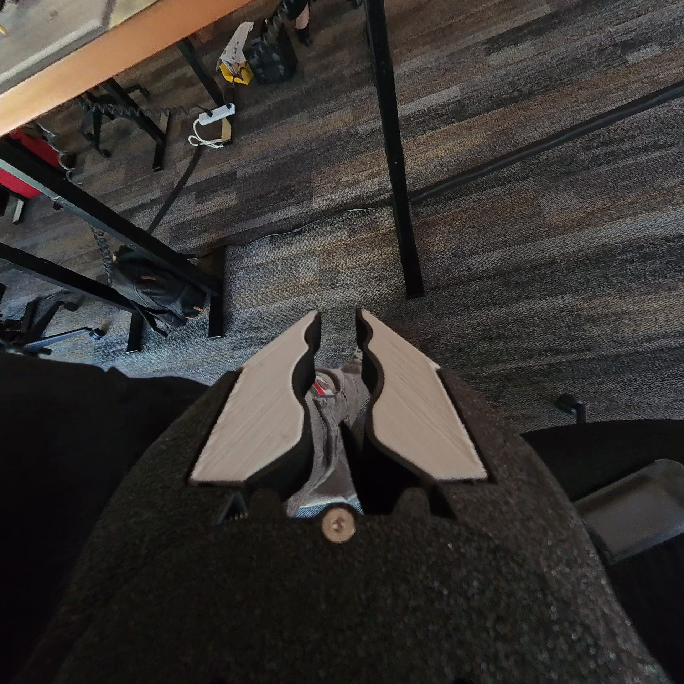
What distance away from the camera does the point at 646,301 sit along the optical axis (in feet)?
3.323

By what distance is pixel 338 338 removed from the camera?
1.322 metres

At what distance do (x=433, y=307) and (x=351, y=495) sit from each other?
1.050 m

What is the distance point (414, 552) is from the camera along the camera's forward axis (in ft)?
0.157

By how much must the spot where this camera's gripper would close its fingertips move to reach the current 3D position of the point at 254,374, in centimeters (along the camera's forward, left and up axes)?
(-6.0, 2.7, -2.6)

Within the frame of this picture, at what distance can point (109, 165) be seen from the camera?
2.299 meters

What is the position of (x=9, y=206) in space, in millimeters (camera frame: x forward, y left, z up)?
(2594, 3006, 1228)

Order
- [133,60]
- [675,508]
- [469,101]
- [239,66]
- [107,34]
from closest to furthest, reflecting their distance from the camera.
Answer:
[107,34]
[133,60]
[675,508]
[469,101]
[239,66]

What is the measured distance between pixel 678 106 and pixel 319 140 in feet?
5.242

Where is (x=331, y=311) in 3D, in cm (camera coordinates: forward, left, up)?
(136.9, 5.2, 14.5)

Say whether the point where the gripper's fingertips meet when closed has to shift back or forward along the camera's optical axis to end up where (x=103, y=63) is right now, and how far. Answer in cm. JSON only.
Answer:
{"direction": "forward", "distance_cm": 18.5}

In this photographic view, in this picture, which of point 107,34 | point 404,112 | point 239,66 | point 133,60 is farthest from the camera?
point 239,66

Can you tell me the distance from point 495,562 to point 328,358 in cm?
126.7

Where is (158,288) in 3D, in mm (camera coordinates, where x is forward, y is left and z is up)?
(1295, 827, 244)

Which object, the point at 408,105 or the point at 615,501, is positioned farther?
the point at 408,105

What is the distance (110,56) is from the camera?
333mm

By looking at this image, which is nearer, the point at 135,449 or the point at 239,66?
the point at 135,449

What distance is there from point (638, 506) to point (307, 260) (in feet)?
4.612

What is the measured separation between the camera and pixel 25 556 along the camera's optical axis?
0.156 m

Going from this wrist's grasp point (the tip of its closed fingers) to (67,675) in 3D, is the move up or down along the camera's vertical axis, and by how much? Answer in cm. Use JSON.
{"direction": "down", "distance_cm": 5.8}

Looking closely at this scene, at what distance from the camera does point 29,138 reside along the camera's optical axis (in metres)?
2.324

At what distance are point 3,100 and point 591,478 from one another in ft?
3.666

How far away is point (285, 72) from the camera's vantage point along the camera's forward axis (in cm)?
187.6

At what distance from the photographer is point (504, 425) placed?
7.5cm

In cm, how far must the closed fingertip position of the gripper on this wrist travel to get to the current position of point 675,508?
77.1

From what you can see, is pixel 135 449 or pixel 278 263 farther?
pixel 278 263

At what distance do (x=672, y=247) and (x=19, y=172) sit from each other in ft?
6.955
